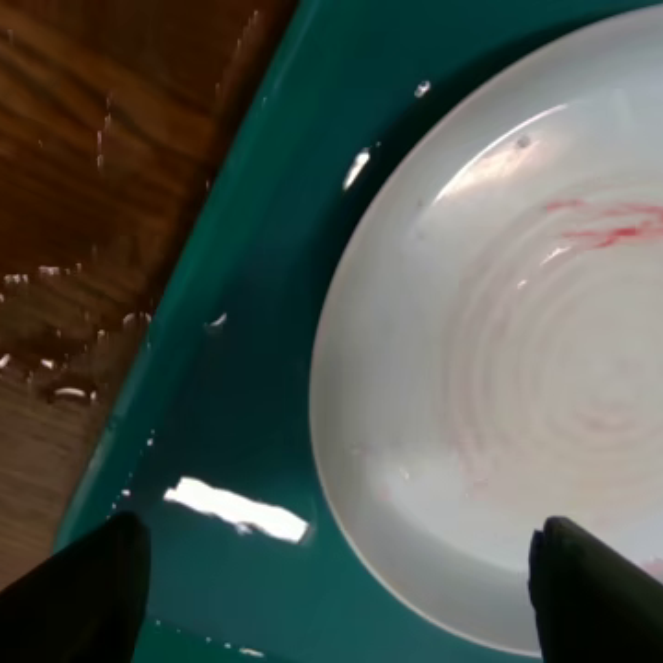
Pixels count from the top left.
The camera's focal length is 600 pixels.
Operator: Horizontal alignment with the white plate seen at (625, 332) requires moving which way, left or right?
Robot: right
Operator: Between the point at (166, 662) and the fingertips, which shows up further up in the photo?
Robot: In the photo, the fingertips appear further up.
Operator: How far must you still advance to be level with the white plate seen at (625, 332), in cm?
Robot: 8.5 centimeters or so.
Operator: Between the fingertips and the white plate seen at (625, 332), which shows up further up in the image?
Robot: The white plate seen at (625, 332) is further up in the image.
